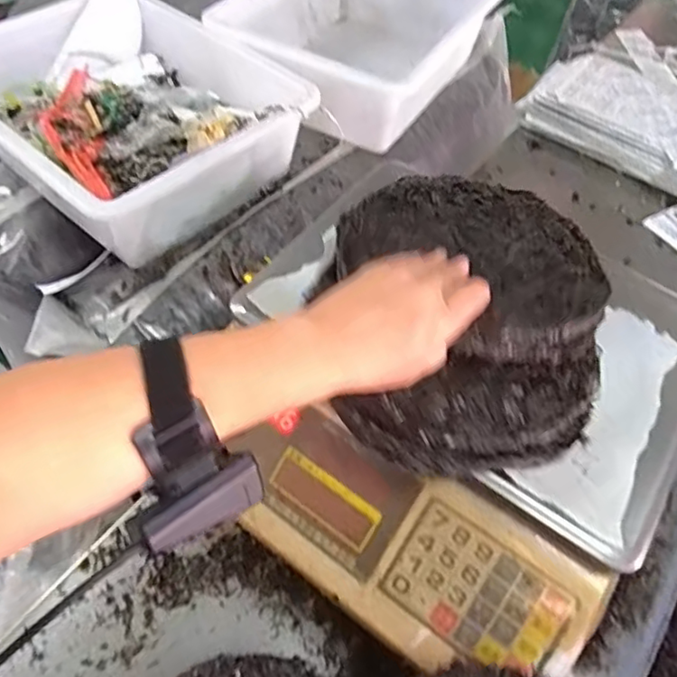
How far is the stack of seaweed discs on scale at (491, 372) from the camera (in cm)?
43.3
